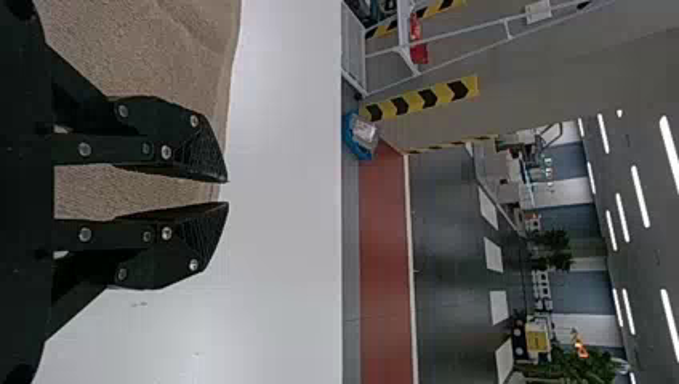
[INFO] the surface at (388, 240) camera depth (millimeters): 2603
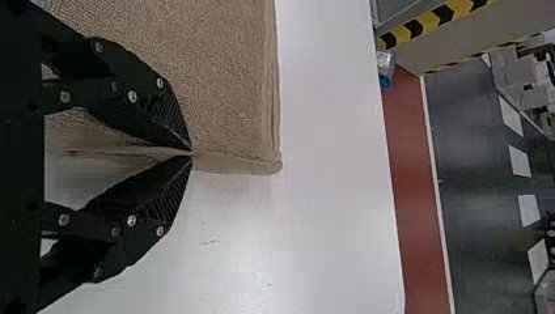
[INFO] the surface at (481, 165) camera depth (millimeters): 3770
